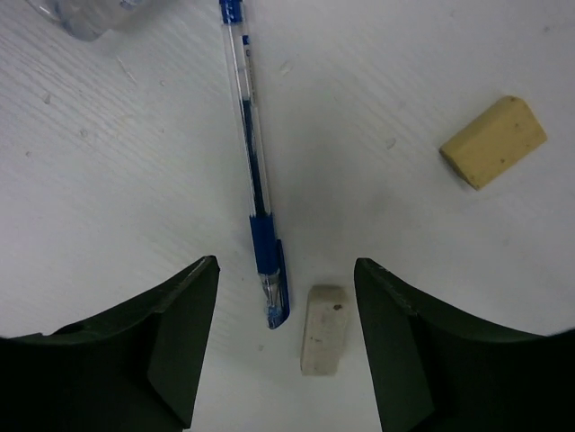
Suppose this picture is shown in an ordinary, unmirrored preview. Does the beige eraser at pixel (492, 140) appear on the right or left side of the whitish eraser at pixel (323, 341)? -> right
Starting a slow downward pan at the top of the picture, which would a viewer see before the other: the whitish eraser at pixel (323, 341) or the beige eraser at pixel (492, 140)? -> the beige eraser
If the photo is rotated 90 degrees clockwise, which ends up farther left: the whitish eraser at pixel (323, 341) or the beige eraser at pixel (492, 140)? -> the whitish eraser
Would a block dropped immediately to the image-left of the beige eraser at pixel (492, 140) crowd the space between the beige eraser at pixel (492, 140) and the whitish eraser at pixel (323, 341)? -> yes
